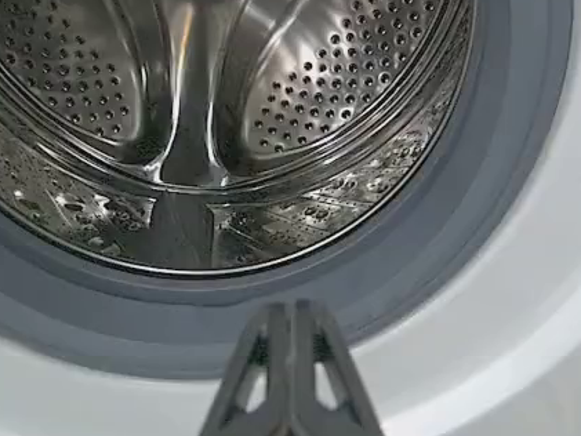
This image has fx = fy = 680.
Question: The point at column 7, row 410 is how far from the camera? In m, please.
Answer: ~0.385 metres.

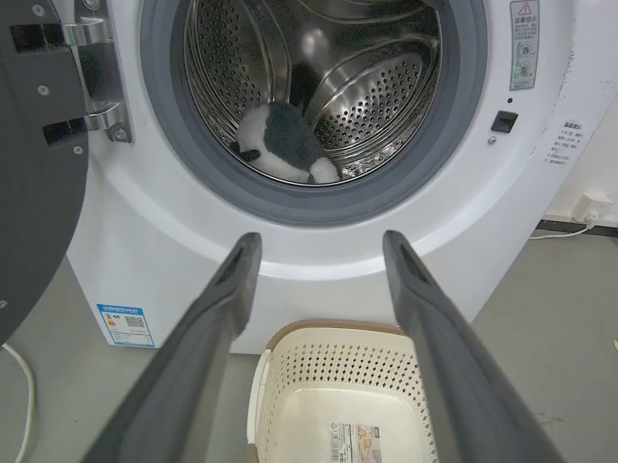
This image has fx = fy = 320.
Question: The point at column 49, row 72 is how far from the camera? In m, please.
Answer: ~0.249 metres.

